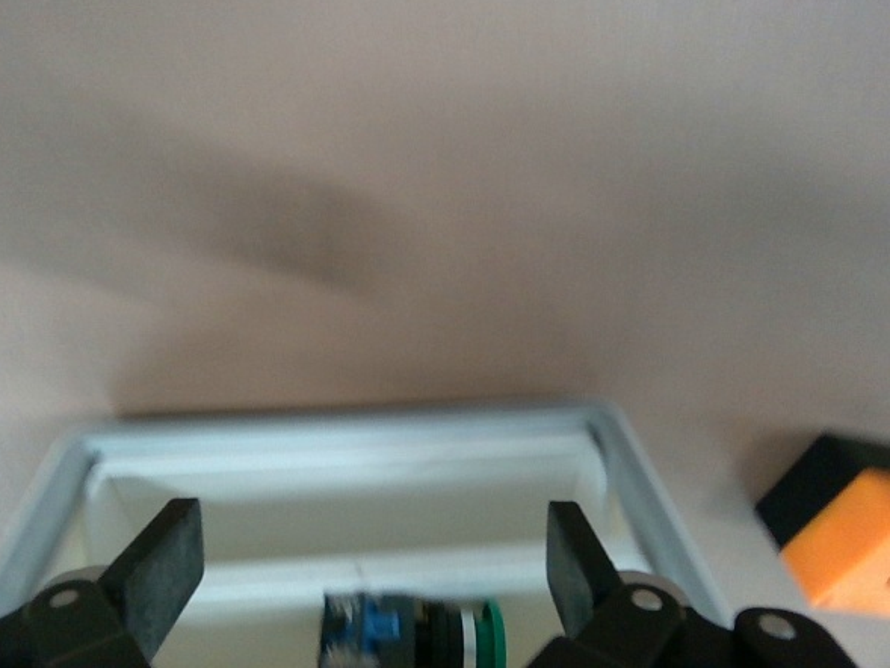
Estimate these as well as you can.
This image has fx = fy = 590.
- I need to point straight at the green-capped button at column 422, row 630. How much left/right, how much up/down? Don't use digits.
- One centimetre right, then eight centimetres down.
- fingertips to the green-capped button at column 422, row 630, forward component along the approach axis only? Don't use digits.
- Eight centimetres.
